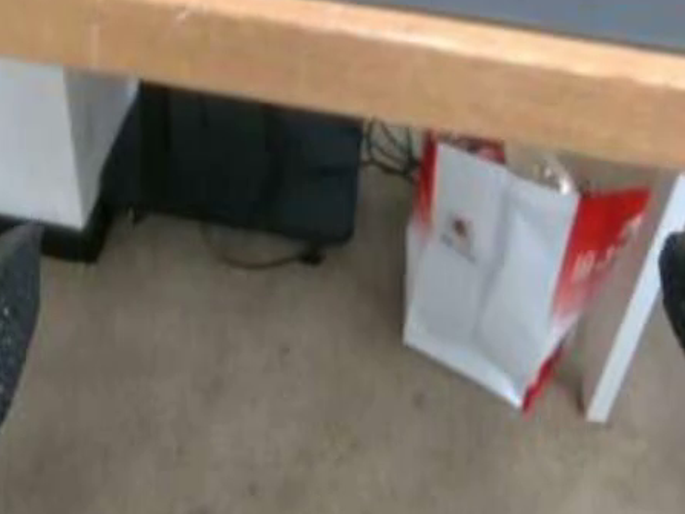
As seen in the photo, which lies farther from the camera: the surface at (60, 263) or the small white-and-red bag at (508, 266)?
[A] the small white-and-red bag at (508, 266)
[B] the surface at (60, 263)
[B] the surface at (60, 263)
Is the separation between the surface at (3, 356) and the camera under 20 cm?
[A] No
[B] Yes
[B] Yes
Please tell me the depth of the surface at (78, 513) as seen from the camera.
[A] 99 cm
[B] 57 cm
[A] 99 cm
